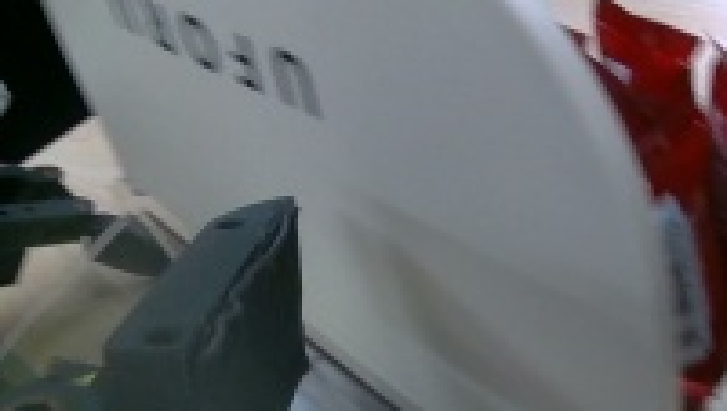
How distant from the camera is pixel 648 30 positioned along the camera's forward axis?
0.442 feet

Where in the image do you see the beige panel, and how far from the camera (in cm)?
(292,74), 11.5 cm

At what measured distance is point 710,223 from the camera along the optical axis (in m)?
0.122

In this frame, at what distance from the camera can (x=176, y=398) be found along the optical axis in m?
0.070

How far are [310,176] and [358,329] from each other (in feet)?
0.107

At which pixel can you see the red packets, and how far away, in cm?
(681, 114), 11.7 cm

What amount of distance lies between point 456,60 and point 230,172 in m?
0.074

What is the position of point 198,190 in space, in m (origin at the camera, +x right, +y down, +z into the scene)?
(-0.034, -0.003, 0.173)

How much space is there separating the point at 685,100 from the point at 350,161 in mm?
56

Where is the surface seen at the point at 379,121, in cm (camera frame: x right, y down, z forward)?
(0.2, -1.1, 10.3)

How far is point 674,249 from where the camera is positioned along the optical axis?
0.116 meters

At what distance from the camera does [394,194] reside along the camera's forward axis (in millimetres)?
111

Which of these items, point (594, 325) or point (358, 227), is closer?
point (594, 325)

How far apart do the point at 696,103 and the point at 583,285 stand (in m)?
0.050

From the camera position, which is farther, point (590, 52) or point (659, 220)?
point (590, 52)

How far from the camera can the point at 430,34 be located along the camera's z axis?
0.285 ft

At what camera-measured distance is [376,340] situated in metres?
0.141

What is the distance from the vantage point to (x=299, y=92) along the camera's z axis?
0.381 ft

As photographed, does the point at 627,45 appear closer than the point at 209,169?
Yes
